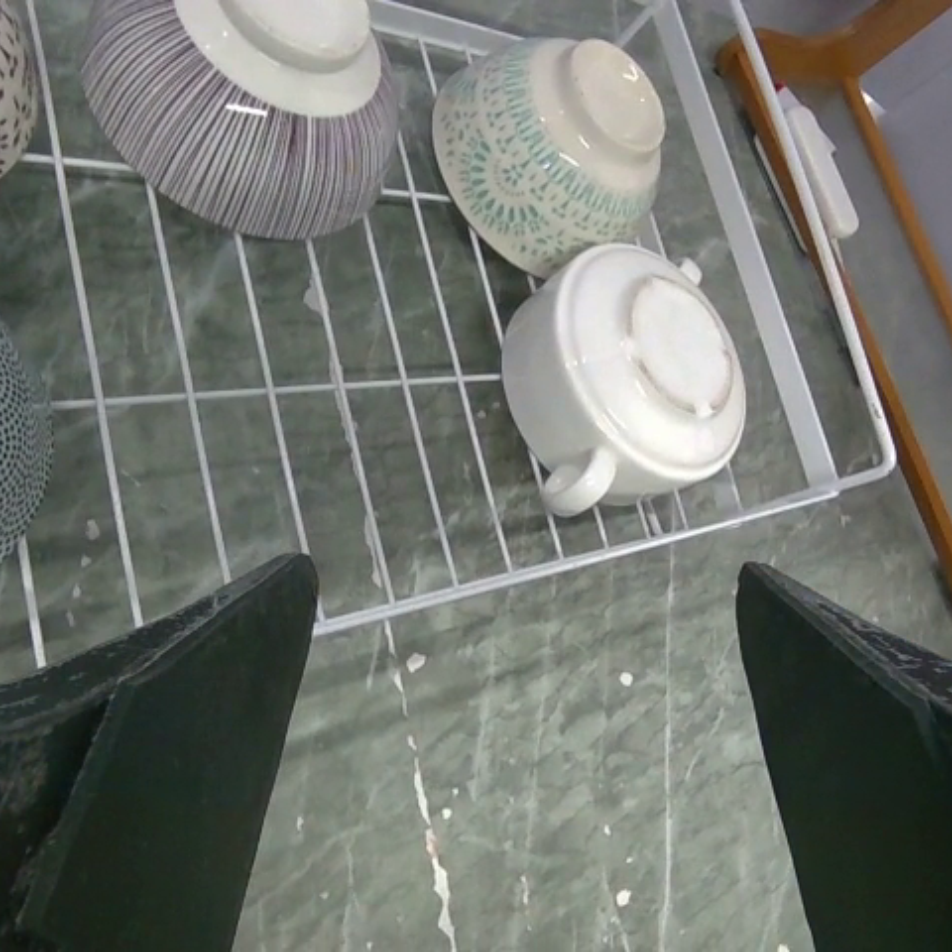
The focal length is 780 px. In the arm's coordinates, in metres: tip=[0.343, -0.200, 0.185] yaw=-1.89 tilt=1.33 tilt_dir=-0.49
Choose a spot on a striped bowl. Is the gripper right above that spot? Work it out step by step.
Striped bowl: at (246, 100)
Going straight down, the gripper lands at: (272, 689)
Offset right in the picture ~ -0.060 m
Offset up in the picture ~ 0.166 m
Picture right, in the arm's axes = (cos(yaw), sin(yaw)) = (cos(-1.89), sin(-1.89)) = (-0.314, -0.949)
Picture up, in the arm's axes = (-sin(yaw), cos(yaw)) = (0.949, -0.314)
Move = offset right * picture right + offset up * picture up = -0.060 * (-0.314, -0.949) + 0.166 * (0.949, -0.314) = (0.176, 0.005) m
Target = tip + move = (0.343, -0.200) + (0.176, 0.005) = (0.519, -0.195) m
Length of the move = sqrt(0.176**2 + 0.005**2) = 0.176 m
Lined up (within 0.02 m)? 0.176 >= 0.02, so no
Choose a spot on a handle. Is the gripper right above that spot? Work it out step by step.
Handle: at (580, 484)
Going straight down, the gripper lands at: (272, 689)
Offset right in the picture ~ 0.082 m
Offset up in the picture ~ 0.073 m
Picture right, in the arm's axes = (cos(yaw), sin(yaw)) = (cos(-1.89), sin(-1.89)) = (-0.314, -0.949)
Picture up, in the arm's axes = (-sin(yaw), cos(yaw)) = (0.949, -0.314)
Move = offset right * picture right + offset up * picture up = 0.082 * (-0.314, -0.949) + 0.073 * (0.949, -0.314) = (0.044, -0.101) m
Target = tip + move = (0.343, -0.200) + (0.044, -0.101) = (0.387, -0.301) m
Length of the move = sqrt(0.044**2 + (-0.101)**2) = 0.110 m
Lined up (within 0.02 m)? 0.110 >= 0.02, so no
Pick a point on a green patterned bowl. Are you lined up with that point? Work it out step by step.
Green patterned bowl: at (544, 149)
Going straight down, the gripper lands at: (272, 689)
Offset right in the picture ~ 0.052 m
Offset up in the picture ~ 0.208 m
Picture right, in the arm's axes = (cos(yaw), sin(yaw)) = (cos(-1.89), sin(-1.89)) = (-0.314, -0.949)
Picture up, in the arm's axes = (-sin(yaw), cos(yaw)) = (0.949, -0.314)
Move = offset right * picture right + offset up * picture up = 0.052 * (-0.314, -0.949) + 0.208 * (0.949, -0.314) = (0.181, -0.115) m
Target = tip + move = (0.343, -0.200) + (0.181, -0.115) = (0.524, -0.315) m
Length of the move = sqrt(0.181**2 + (-0.115)**2) = 0.214 m
Lined up (within 0.02 m)? 0.214 >= 0.02, so no
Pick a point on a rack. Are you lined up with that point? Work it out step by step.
Rack: at (558, 566)
Going straight down, the gripper lands at: (272, 689)
Offset right in the picture ~ 0.095 m
Offset up in the picture ~ 0.053 m
Picture right, in the arm's axes = (cos(yaw), sin(yaw)) = (cos(-1.89), sin(-1.89)) = (-0.314, -0.949)
Picture up, in the arm's axes = (-sin(yaw), cos(yaw)) = (0.949, -0.314)
Move = offset right * picture right + offset up * picture up = 0.095 * (-0.314, -0.949) + 0.053 * (0.949, -0.314) = (0.020, -0.107) m
Target = tip + move = (0.343, -0.200) + (0.020, -0.107) = (0.363, -0.307) m
Length of the move = sqrt(0.020**2 + (-0.107)**2) = 0.109 m
Lined up (within 0.02 m)? 0.109 >= 0.02, so no
